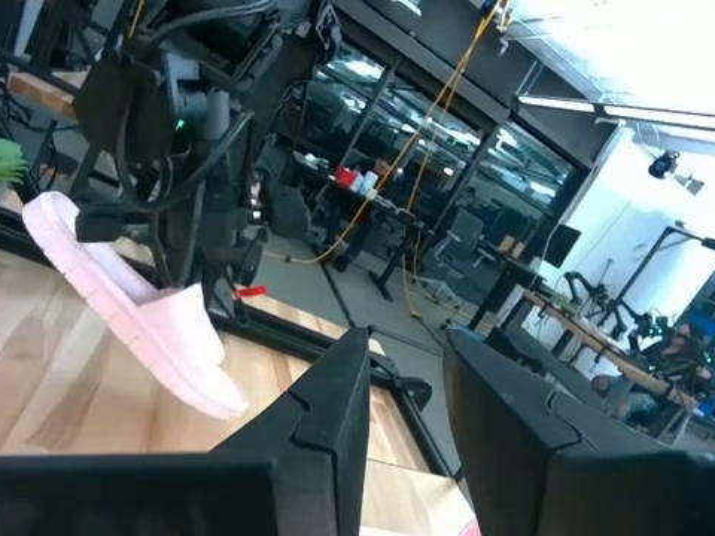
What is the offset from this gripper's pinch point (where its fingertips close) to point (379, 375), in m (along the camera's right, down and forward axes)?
(0.021, 0.154, 0.665)

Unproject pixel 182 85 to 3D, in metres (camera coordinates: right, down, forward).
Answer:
(-0.114, -0.119, 0.317)

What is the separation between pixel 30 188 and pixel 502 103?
15.630ft

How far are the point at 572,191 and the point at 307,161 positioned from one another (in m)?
2.75

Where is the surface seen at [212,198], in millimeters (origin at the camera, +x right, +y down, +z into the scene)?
(-109, -52, 367)

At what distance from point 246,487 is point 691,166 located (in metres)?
5.62

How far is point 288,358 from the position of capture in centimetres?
70.4

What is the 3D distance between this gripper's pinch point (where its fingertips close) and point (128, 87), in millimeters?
276

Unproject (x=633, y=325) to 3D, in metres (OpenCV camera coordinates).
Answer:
(2.085, 0.432, 3.572)

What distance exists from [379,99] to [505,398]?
466.6 centimetres

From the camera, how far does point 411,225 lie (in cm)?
485.0

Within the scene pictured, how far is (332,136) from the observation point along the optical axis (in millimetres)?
4455

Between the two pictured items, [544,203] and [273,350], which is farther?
[544,203]

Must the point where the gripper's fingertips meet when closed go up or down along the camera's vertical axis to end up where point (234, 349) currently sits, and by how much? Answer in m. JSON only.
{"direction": "down", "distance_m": 0.090}

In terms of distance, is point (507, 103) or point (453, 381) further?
point (507, 103)

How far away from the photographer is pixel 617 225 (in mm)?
4780

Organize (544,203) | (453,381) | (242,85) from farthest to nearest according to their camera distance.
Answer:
(544,203) > (242,85) > (453,381)

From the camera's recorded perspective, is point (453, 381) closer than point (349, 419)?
No

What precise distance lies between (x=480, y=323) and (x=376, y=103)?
233.8 cm

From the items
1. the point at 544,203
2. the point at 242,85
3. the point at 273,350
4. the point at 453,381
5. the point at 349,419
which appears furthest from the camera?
the point at 544,203

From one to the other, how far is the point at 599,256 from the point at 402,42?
113.11 inches

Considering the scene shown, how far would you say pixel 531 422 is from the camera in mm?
66

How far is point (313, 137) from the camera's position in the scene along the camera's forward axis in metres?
4.42

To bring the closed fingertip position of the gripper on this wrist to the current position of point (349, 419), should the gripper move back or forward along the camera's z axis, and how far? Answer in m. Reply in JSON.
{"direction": "back", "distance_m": 0.043}

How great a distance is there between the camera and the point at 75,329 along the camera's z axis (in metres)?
0.51

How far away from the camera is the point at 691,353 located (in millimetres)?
3249

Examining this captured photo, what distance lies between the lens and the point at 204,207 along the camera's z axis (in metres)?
0.37
